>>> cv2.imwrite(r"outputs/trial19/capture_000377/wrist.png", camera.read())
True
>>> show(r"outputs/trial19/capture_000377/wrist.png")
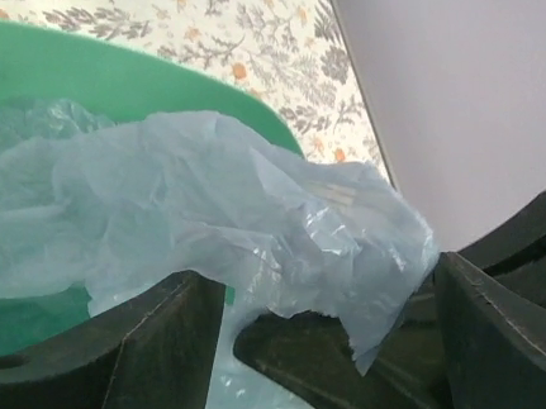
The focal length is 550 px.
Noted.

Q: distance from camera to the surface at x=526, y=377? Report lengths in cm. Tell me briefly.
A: Estimated at 7.6 cm.
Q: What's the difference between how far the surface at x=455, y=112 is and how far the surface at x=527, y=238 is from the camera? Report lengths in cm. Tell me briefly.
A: It's 58.4 cm deeper.
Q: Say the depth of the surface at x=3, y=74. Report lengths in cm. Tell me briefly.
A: Estimated at 24.7 cm.
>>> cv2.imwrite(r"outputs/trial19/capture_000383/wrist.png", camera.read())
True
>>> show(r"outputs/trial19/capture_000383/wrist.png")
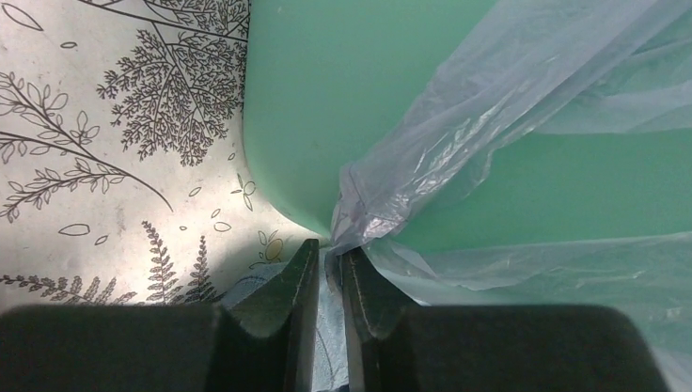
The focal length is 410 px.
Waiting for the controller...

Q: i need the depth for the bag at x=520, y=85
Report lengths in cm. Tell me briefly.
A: 13.6 cm, roughly.
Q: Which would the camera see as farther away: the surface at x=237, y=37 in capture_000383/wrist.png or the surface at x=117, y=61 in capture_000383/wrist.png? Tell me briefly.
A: That would be the surface at x=237, y=37 in capture_000383/wrist.png.
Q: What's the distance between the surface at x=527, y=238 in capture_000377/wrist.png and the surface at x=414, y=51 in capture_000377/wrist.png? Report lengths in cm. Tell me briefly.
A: The distance is about 67.2 cm.
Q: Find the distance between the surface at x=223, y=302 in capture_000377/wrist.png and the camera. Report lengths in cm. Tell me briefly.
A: Roughly 15.2 cm.
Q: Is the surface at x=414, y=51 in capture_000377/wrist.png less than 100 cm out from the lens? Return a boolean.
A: true
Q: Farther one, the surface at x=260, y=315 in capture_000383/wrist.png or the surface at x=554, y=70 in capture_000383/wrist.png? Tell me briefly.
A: The surface at x=554, y=70 in capture_000383/wrist.png lies farther out.
